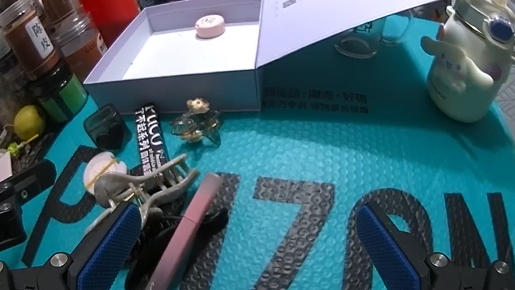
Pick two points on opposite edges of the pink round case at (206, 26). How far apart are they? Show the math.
True span ~ 5.1 cm
Edge pixels: (194, 28), (225, 25)
Apparent span = sqrt((225 - 194)**2 + (28 - 25)**2) = 31 px
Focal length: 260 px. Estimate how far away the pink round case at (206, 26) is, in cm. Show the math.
Depth = focal length * true span / apparent span = 260 * 5.1 / 31 = 42.8 cm
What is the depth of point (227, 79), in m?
0.265
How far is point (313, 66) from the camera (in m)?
0.340
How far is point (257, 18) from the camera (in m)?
0.432
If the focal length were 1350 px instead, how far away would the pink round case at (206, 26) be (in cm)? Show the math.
Depth = focal length * true span / apparent span = 1350 * 5.1 / 31 = 222.1 cm
